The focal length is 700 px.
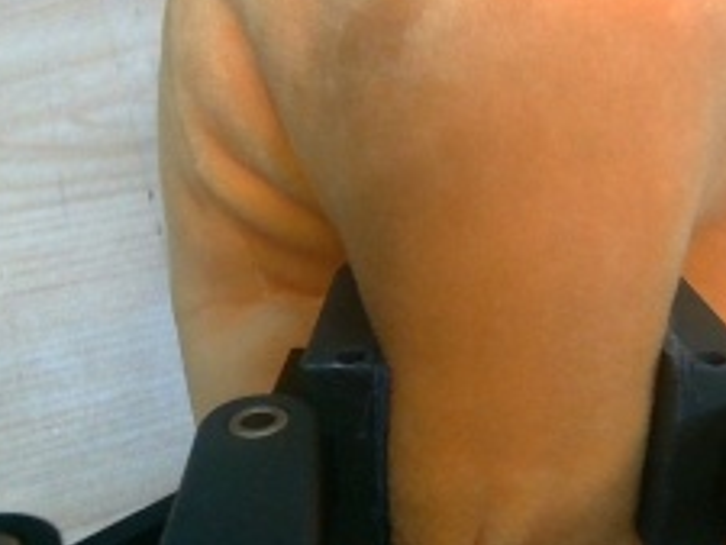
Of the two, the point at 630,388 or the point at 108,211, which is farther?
the point at 108,211

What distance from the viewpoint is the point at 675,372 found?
75mm

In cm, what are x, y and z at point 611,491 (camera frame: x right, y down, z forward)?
(2.9, 2.6, 7.9)

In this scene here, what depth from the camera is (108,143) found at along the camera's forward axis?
0.190 m

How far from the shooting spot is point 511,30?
0.071 m

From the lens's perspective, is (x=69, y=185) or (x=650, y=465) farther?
(x=69, y=185)

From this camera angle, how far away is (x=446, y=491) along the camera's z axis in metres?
0.079

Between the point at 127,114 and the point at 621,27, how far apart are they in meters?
0.152

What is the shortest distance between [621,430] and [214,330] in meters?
0.069

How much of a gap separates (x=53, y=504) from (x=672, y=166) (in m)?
0.139

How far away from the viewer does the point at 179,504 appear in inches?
2.45

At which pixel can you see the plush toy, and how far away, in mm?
[540, 191], 72 mm

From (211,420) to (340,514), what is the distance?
19mm

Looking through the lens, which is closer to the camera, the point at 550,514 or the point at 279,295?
the point at 550,514

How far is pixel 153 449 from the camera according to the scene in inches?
6.06

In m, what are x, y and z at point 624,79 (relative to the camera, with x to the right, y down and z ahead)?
(0.027, -0.020, 0.071)

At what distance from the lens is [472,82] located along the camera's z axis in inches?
2.84

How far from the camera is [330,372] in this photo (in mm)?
78
